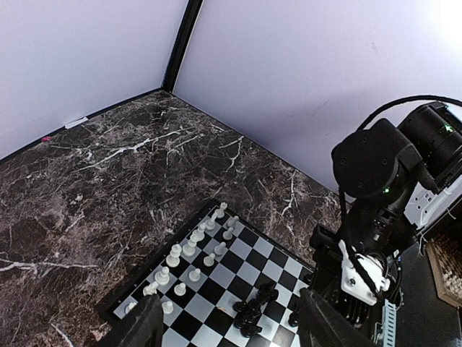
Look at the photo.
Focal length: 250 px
Is the board at (199, 322) left or right of the gripper, and by how much? Tell me briefly.
Answer:
Maybe 1.4 inches to the left.
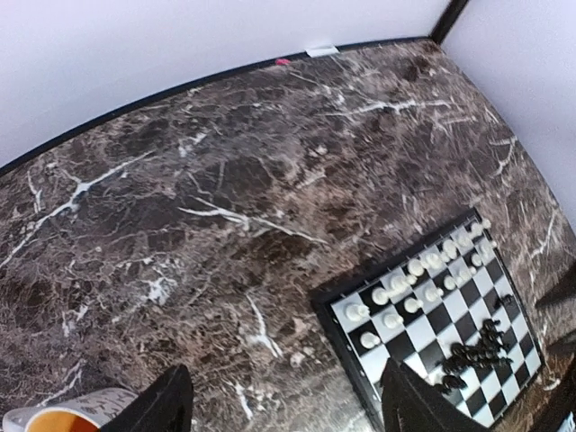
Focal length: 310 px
Is the pawn at (412, 305) left or right of the gripper, and by how much? Tell me briefly.
Answer:
Maybe 5.7 inches to the right.
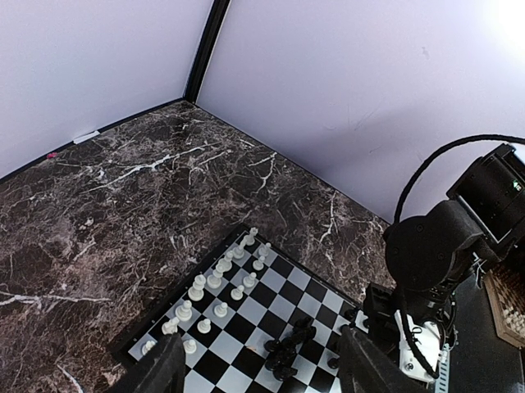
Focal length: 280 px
Is the board at (226, 364) left or right of the gripper, and by how much? Tell me briefly.
Answer:
Maybe 1.4 inches to the left.
